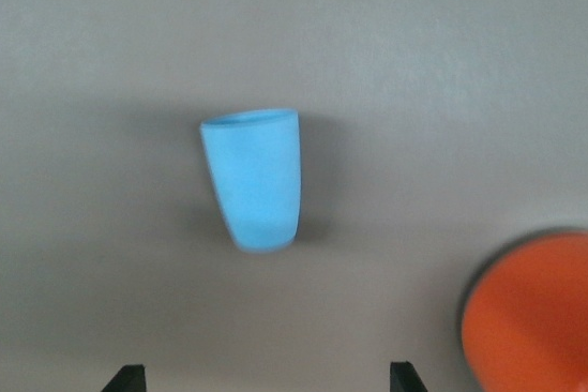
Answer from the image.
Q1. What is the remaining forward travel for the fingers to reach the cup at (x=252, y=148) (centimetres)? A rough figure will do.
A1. around 15 centimetres

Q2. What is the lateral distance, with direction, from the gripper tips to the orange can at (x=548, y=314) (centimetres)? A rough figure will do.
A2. right by 18 centimetres

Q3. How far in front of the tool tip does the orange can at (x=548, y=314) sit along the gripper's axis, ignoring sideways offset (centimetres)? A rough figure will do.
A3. around 11 centimetres

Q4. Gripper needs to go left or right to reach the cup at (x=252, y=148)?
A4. left

